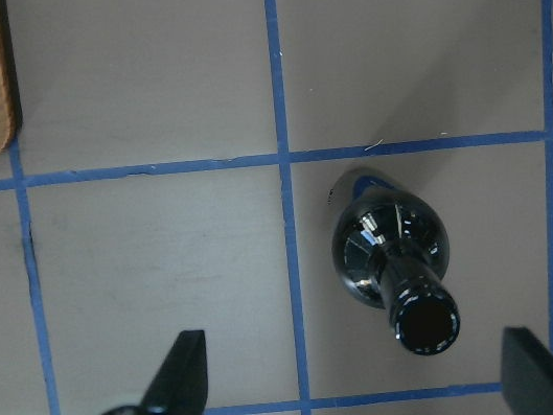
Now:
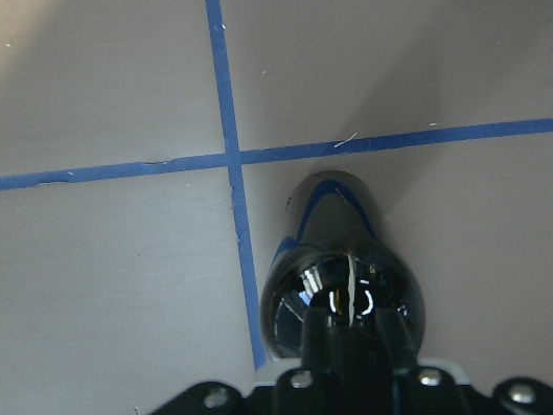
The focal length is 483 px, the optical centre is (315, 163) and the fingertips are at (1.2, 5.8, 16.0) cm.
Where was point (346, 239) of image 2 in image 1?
[391, 195]
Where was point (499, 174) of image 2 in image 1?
[496, 174]
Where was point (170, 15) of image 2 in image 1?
[239, 44]
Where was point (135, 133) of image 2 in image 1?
[206, 136]
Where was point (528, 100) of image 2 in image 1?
[519, 116]
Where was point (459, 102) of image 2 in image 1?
[465, 116]
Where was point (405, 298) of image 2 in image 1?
[437, 238]
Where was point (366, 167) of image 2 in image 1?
[391, 167]
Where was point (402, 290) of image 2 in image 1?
[435, 232]
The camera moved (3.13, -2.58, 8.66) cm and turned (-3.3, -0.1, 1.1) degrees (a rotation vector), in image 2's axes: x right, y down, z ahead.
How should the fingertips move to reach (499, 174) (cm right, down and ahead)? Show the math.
In image 1: (496, 174)
Lens distortion: small
With the camera's turn undone = (496, 174) rotated by (3.3, 0.1, -1.1) degrees = (497, 143)
Disparity in y = 143 − 174 = -31 px
Pixels from centre = 143 − 163 = -20 px
Depth = (focal length × move down − pixels from centre × move ahead) / disparity = (483 × (-2.58) − (-20) × 8.66) / (-31) = (-1246.14 − (-173.2)) / (-31) = -1072.94 / (-31) = 34.6 cm
Right of the camera = (x − centre x) × depth / focal length = (499 − 315) × 34.6 / 483 = 13.2 cm
Down from the camera = (y − centre y) × depth / focal length = (174 − 163) × 34.6 / 483 = 0.8 cm
From the fingertips = (right, down, depth) − fingertips = (13.2, 0.8, 34.6) − (1.2, 5.8, 16.0) = (12.0, -5.0, 18.6) cm
Between the fingers? no
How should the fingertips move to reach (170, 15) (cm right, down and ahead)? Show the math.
In image 1: (239, 44)
Lens distortion: small
With the camera's turn undone = (239, 44) rotated by (3.3, 0.1, -1.1) degrees = (236, 16)
Disparity in x = 236 − 170 = 66 px
Pixels from centre = 236 − 315 = -79 px
Depth = (focal length × move right − pixels from centre × move ahead) / disparity = (483 × 3.13 − (-79) × 8.66) / 66 = (1511.79 − (-684.14)) / 66 = 2195.93 / 66 = 33.3 cm
Right of the camera = (x − centre x) × depth / focal length = (170 − 315) × 33.3 / 483 = -10.0 cm
Down from the camera = (y − centre y) × depth / focal length = (15 − 163) × 33.3 / 483 = -10.2 cm
From the fingertips = (right, down, depth) − fingertips = (-10.0, -10.2, 33.3) − (1.2, 5.8, 16.0) = (-11.2, -16.0, 17.3) cm
Between the fingers? no
